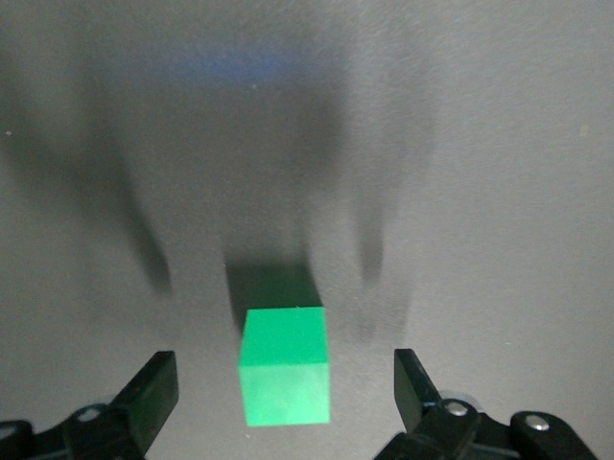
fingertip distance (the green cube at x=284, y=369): 3.1 centimeters
